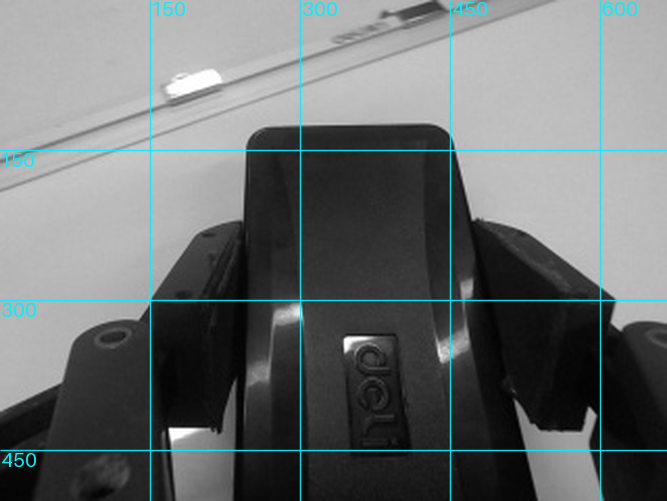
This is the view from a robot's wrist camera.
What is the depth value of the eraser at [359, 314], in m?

About 0.082 m

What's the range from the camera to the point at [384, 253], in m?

About 0.088 m

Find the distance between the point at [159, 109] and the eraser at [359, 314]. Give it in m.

About 0.106 m

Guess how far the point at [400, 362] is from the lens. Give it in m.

About 0.078 m

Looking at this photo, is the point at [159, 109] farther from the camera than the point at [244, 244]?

Yes

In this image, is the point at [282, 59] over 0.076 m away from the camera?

Yes

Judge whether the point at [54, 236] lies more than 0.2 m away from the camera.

No

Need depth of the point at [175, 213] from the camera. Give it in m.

About 0.131 m

